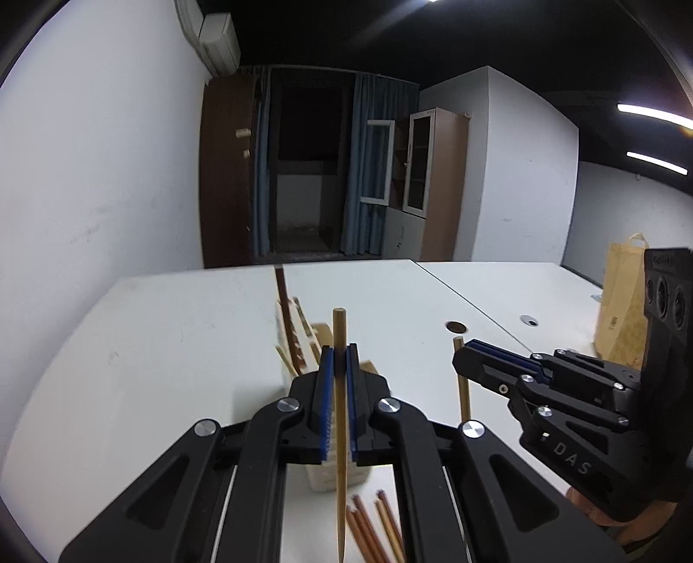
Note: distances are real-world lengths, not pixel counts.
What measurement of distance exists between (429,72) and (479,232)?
2142 mm

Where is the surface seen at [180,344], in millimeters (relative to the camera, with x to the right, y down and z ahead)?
(-357, 116, 497)

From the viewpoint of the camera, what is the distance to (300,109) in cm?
286.7

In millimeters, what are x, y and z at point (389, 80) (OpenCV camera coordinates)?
(592, -2730, 2640)

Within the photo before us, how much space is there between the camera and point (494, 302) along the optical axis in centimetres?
78.5

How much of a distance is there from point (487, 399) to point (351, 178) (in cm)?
312.3

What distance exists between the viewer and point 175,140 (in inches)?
51.47

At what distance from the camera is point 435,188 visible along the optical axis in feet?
7.28

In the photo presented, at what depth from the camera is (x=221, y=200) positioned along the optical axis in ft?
6.86

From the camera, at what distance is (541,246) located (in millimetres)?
2395

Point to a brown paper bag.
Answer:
(620,303)

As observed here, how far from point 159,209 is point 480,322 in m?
1.64

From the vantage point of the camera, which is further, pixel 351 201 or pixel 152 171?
pixel 351 201

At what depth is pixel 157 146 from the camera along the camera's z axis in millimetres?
1065

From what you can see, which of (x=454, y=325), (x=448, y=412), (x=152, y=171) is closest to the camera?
(x=448, y=412)

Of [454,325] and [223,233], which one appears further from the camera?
[223,233]

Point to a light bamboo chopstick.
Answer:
[340, 433]

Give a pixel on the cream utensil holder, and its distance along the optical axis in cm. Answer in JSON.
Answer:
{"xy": [321, 479], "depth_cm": 24.0}

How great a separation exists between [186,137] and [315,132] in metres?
2.01

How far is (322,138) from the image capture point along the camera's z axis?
10.255 feet
